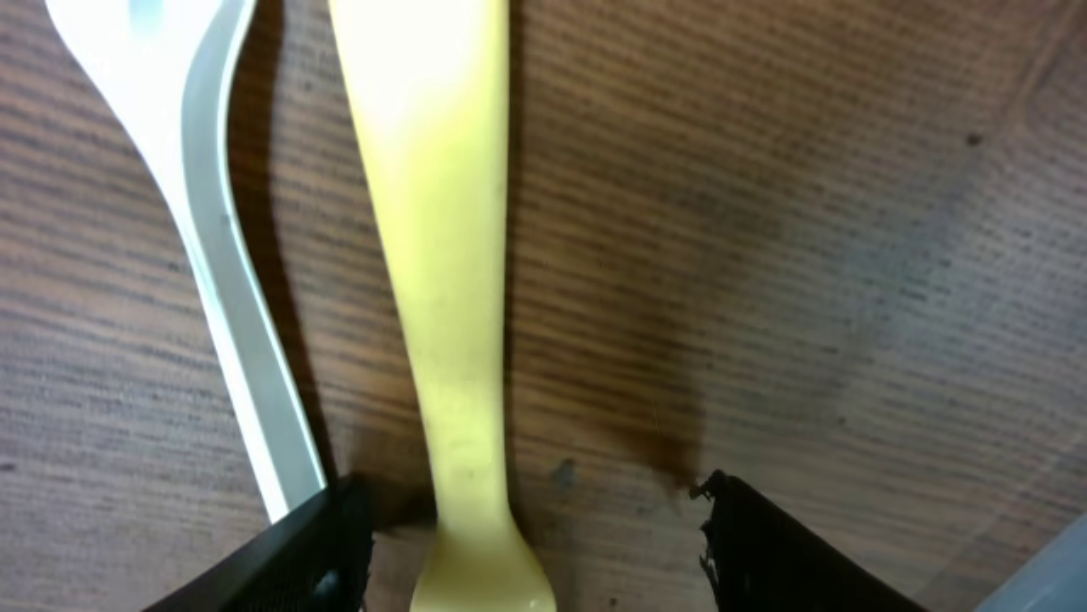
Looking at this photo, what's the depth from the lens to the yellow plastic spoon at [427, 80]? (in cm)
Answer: 7.1 centimeters.
